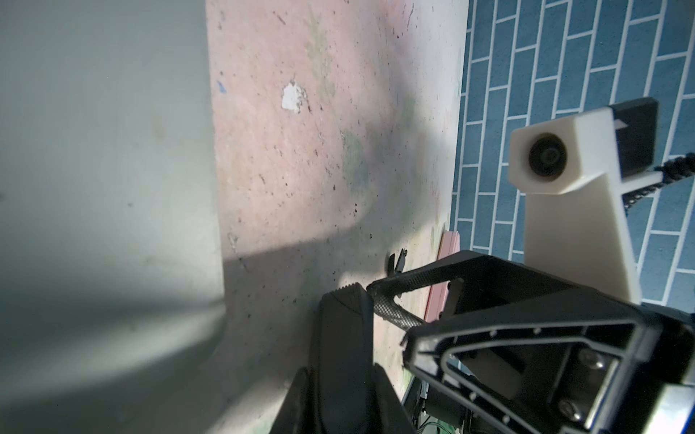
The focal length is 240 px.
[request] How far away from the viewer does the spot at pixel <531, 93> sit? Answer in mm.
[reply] 500
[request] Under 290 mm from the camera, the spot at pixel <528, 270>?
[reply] Yes
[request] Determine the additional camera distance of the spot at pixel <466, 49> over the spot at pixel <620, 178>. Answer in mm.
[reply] 451
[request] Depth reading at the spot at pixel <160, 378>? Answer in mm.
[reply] 66
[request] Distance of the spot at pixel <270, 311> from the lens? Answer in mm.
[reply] 102
